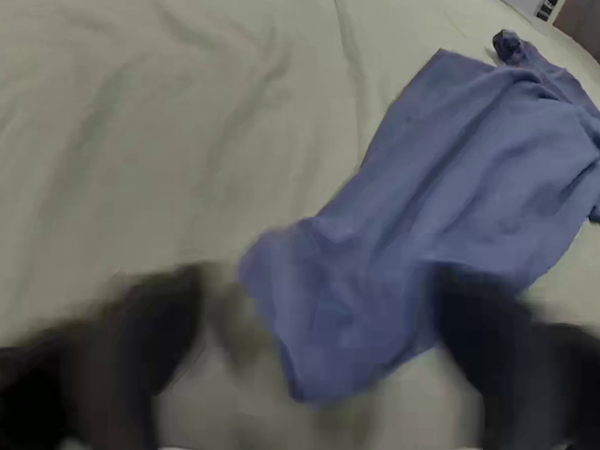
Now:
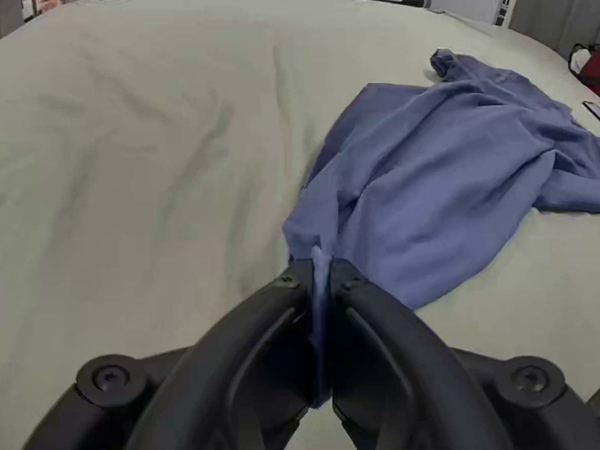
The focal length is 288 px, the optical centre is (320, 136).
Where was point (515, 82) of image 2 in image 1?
[567, 83]
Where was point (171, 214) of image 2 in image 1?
[223, 164]
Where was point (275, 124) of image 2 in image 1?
[345, 72]
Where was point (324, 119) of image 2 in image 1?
[398, 77]
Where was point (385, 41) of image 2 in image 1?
[445, 9]
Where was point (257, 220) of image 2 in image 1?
[333, 185]
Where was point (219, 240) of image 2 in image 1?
[286, 207]
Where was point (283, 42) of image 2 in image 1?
out of view
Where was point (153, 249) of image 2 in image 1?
[197, 210]
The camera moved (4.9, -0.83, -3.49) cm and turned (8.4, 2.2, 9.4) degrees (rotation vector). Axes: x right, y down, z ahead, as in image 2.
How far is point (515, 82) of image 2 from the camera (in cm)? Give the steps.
Match in image 1: (567, 83)
Lens distortion: too large to triangulate
Depth by eye: about 43.6 cm
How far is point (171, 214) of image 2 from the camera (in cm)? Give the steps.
Match in image 1: (223, 164)
Lens distortion: too large to triangulate
Depth by eye: about 17.6 cm
